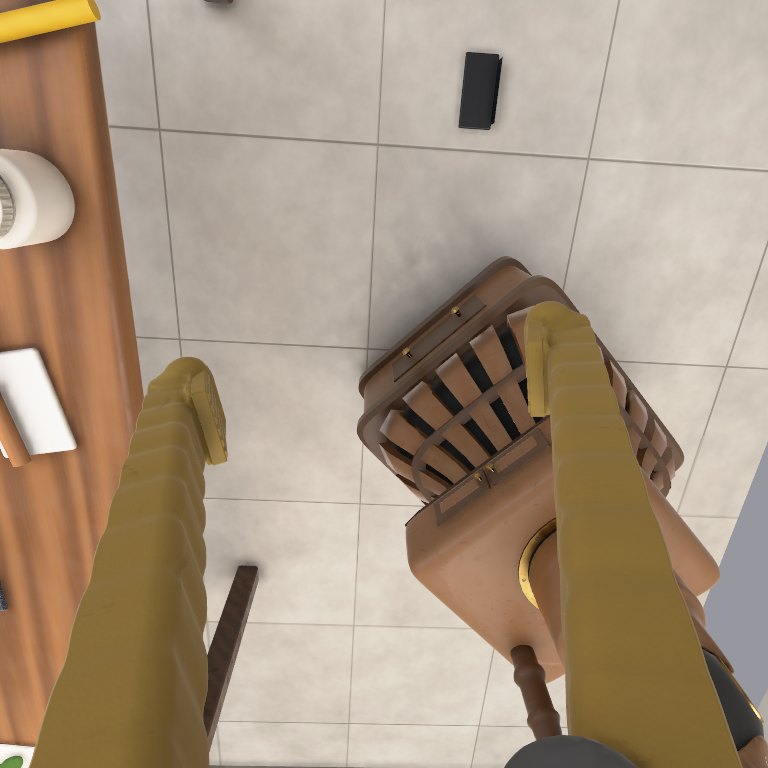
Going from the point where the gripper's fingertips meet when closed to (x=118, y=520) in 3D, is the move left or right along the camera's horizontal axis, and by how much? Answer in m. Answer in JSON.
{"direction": "left", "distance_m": 0.058}

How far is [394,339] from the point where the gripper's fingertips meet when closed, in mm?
1110

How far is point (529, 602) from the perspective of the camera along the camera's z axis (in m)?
0.755

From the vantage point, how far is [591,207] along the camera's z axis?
1.223 m

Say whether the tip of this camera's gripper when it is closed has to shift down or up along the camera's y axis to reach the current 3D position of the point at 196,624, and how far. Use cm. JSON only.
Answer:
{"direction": "down", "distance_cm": 5.8}

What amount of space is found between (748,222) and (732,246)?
0.063 meters

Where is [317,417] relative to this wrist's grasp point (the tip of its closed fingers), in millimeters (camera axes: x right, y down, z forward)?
(-183, 102, 1185)

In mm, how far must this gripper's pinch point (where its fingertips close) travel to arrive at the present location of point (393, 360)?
1014

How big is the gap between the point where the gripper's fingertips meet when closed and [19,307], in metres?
0.506

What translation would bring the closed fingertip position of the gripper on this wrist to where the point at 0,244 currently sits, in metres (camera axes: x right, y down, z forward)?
(-0.340, -0.119, 0.216)

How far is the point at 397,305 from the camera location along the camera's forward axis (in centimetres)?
130.3

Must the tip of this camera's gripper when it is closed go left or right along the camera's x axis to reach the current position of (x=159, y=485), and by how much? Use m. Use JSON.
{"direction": "left", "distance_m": 0.053}

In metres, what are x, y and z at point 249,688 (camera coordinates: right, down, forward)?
(-0.491, 1.112, 1.819)

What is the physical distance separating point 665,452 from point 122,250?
1043 millimetres

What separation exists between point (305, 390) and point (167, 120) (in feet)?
2.367

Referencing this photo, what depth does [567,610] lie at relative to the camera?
80 millimetres

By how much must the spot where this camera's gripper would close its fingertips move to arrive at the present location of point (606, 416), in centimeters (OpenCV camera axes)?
(6.5, 1.5, -10.2)

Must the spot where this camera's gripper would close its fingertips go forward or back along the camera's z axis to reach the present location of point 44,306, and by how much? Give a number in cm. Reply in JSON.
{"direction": "forward", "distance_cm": 31.1}

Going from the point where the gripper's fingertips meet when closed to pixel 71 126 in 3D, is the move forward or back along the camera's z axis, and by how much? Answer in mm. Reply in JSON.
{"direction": "forward", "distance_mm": 247}

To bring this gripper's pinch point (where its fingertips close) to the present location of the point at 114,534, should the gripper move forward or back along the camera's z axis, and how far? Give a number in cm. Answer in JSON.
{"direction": "back", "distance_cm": 12.0}
